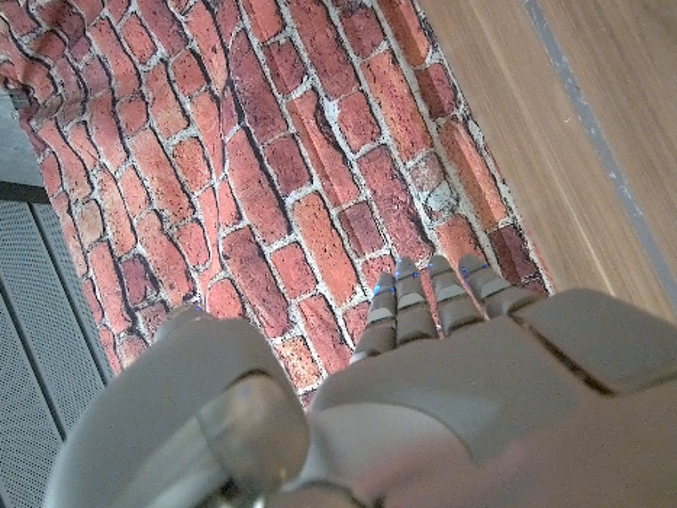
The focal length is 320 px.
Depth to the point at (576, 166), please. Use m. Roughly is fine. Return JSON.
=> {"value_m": 0.30}
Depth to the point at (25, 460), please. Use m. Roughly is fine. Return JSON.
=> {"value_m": 1.08}
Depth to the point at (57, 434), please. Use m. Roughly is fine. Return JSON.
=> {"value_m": 1.18}
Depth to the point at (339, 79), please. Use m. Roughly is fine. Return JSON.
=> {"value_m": 0.57}
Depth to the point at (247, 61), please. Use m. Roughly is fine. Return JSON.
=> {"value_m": 0.59}
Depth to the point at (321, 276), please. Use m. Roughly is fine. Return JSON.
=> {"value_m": 0.58}
